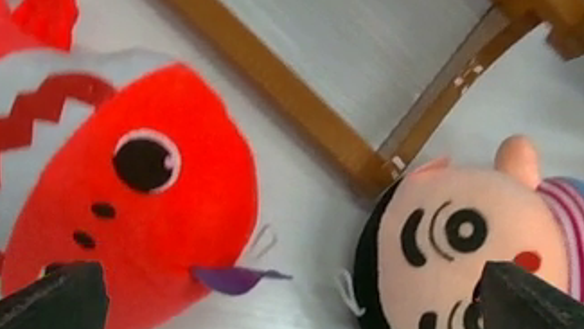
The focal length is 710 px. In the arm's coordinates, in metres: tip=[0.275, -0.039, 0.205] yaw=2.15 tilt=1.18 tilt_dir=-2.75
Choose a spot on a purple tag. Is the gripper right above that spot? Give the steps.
Purple tag: at (229, 281)
Spot straight below the gripper: (160, 323)
Gap right in the picture ≈ 0.021 m
Gap up in the picture ≈ 0.014 m
Picture right, in the arm's axes = (cos(yaw), sin(yaw)) = (cos(2.15), sin(2.15)) = (-0.547, 0.837)
Picture up, in the arm's axes = (-sin(yaw), cos(yaw)) = (-0.837, -0.547)
Move = gap right × picture right + gap up × picture up = 0.021 × (-0.547, 0.837) + 0.014 × (-0.837, -0.547) = (-0.023, 0.010) m
New position = tip + move = (0.275, -0.039) + (-0.023, 0.010) = (0.252, -0.029) m
Distance to move = √((-0.023)² + 0.010²) = 0.025 m
Lined up (within 0.02 m)? 0.025 ≥ 0.02, so no
